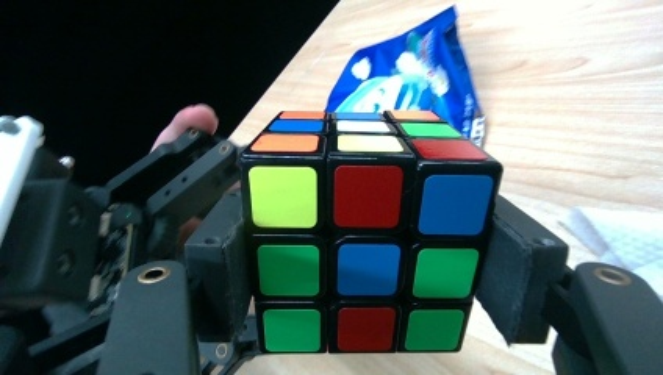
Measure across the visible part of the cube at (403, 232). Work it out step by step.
True size ≈ 5.7 cm
Edges: (247, 232), (491, 232)
Apparent size = 491 − 247 = 244 px
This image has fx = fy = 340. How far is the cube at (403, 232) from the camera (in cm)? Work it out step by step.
Distance from the camera = focal length × true size ÷ apparent size = 340 × 5.7 ÷ 244 = 7.9 cm
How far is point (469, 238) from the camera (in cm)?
8.0
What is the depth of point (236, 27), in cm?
109.5
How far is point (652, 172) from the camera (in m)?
0.181
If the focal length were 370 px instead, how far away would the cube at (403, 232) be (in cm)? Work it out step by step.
Distance from the camera = focal length × true size ÷ apparent size = 370 × 5.7 ÷ 244 = 8.6 cm
